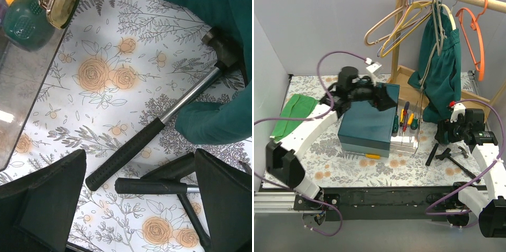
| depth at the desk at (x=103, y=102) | 279 millimetres |
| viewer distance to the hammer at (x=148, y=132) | 255 millimetres |
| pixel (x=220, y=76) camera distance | 244 millimetres |
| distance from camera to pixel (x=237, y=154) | 249 millimetres |
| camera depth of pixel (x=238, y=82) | 241 millimetres |
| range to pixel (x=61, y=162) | 117 millimetres |
